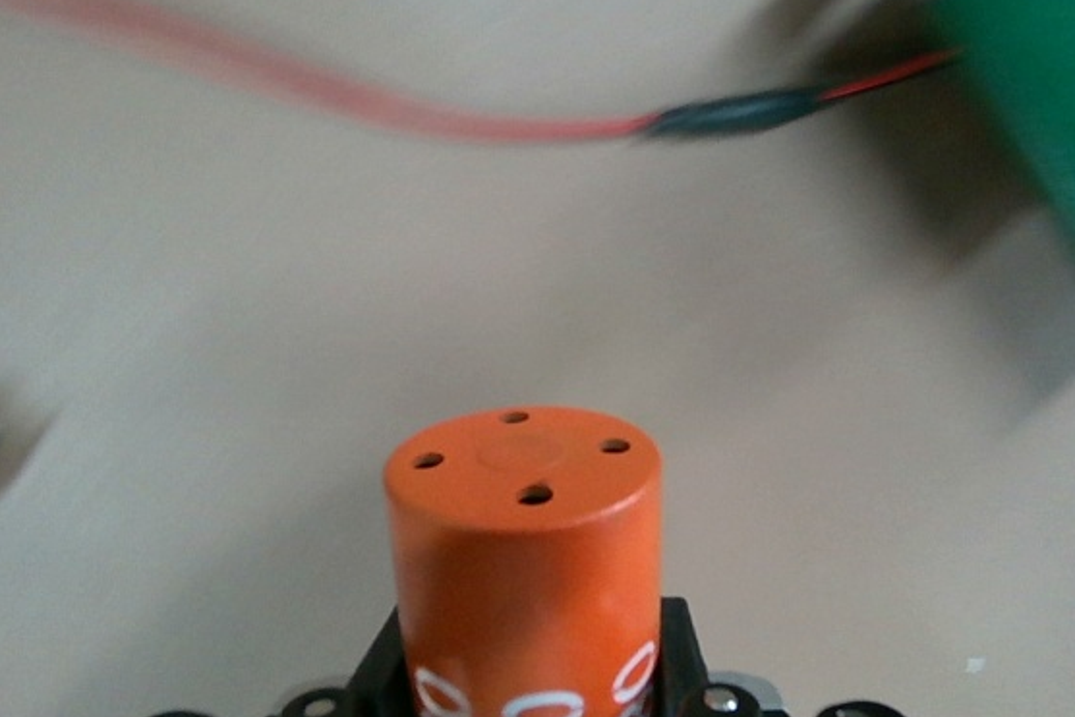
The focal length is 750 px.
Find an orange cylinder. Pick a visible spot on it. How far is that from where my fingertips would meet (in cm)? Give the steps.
Where the fingertips would meet: at (542, 637), depth ≈ 16.4 cm
Orange cylinder: at (526, 511), depth ≈ 10.2 cm
Ahead = object depth − fingertip depth = 10.2 − 16.4 = -6.2 cm
Right of the fingertips ≈ 0.2 cm
Down from the fingertips ≈ -4.1 cm
Straight-line distance = √(ahead² + right² + down²) = √((-6.2)² + 0.2² + (-4.1)²) = 7.4 cm
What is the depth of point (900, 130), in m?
0.252
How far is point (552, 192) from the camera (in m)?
0.239
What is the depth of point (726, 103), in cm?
23.9
